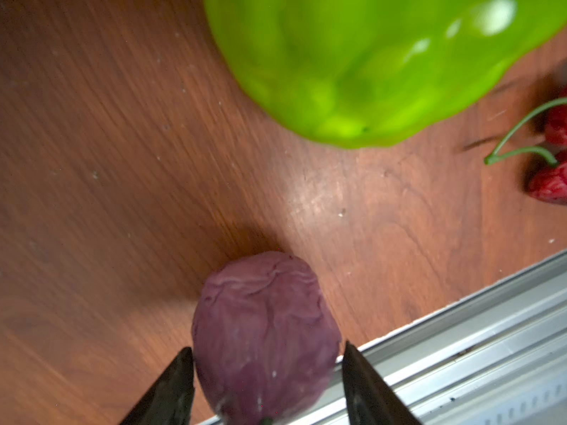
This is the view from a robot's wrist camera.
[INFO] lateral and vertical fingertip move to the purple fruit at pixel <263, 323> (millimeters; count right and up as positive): -2, 24
